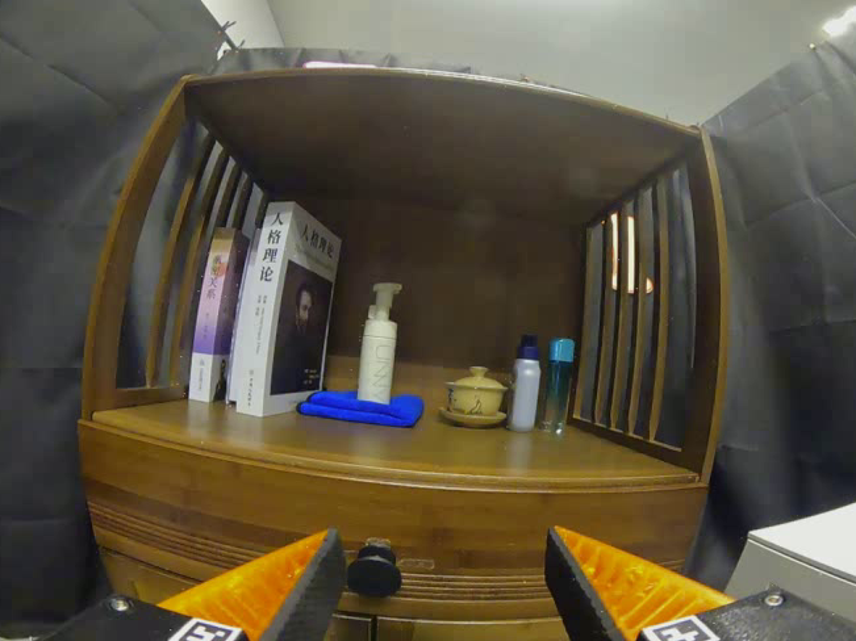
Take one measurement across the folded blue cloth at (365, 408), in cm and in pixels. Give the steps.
True size ~ 14.5 cm
Edge pixels: (300, 405), (422, 412)
Apparent size = sqrt((422 - 300)**2 + (412 - 405)**2) = 122 px
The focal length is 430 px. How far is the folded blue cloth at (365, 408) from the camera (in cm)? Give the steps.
Depth = focal length * true size / apparent size = 430 * 14.5 / 122 = 51.1 cm
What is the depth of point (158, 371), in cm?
39.0
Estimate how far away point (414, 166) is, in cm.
51.2
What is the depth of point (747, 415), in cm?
96.6
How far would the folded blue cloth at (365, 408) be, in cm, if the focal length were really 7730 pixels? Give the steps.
Depth = focal length * true size / apparent size = 7730 * 14.5 / 122 = 918.7 cm
